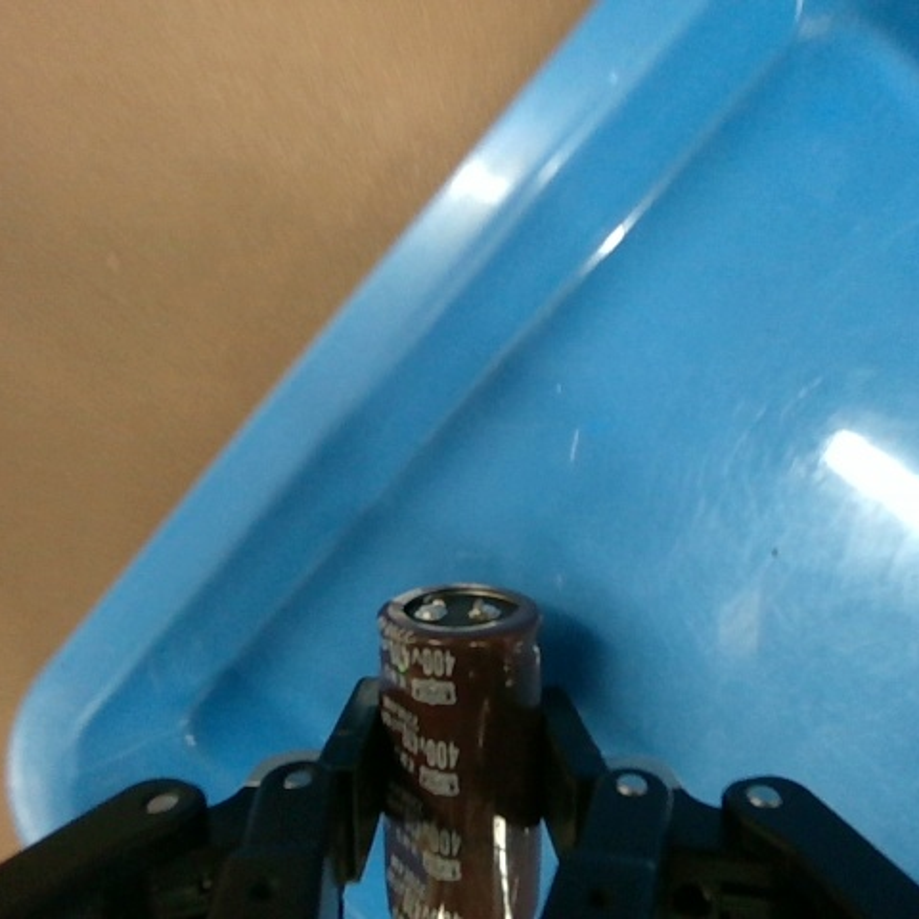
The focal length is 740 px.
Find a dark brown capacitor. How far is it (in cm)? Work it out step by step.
Location: (462, 711)
Endpoints: (394, 753), (543, 750)
Size in the image = √((543 − 394)² + (753 − 750)²) = 149 px
Physical size ≈ 2.7 cm
Depth = focal length × physical size ÷ size in the image = 740 × 2.7 ÷ 149 = 13.4 cm
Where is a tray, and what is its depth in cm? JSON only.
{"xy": [278, 519], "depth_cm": 14.3}
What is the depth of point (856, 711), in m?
0.154
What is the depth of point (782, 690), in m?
0.156
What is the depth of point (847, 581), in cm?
15.2
